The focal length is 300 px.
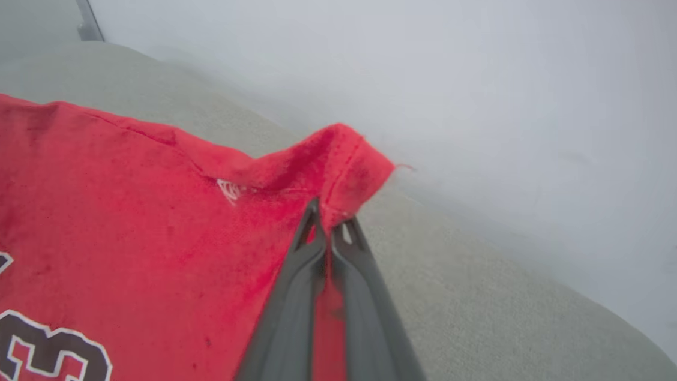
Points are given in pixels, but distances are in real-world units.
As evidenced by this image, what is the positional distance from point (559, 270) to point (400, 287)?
0.409m

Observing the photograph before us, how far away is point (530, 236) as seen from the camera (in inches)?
20.52

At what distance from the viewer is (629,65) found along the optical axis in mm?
329

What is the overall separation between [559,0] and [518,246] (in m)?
0.394

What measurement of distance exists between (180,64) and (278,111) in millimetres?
327

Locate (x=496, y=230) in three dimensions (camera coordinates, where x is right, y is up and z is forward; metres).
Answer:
(0.291, -0.074, 0.550)

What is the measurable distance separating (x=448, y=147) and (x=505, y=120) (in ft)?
0.312

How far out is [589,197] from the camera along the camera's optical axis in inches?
17.12

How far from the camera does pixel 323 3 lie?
0.463m

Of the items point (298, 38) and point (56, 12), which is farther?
point (56, 12)

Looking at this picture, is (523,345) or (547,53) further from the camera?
(547,53)

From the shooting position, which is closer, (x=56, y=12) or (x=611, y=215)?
(x=611, y=215)

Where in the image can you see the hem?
(346, 163)

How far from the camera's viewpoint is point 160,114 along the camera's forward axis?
43.1cm

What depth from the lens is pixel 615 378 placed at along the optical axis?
27.9 cm

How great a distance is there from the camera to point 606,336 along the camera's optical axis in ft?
1.020

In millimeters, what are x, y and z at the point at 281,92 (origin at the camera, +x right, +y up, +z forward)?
(-121, 208, 615)

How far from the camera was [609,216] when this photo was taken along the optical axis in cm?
43.5
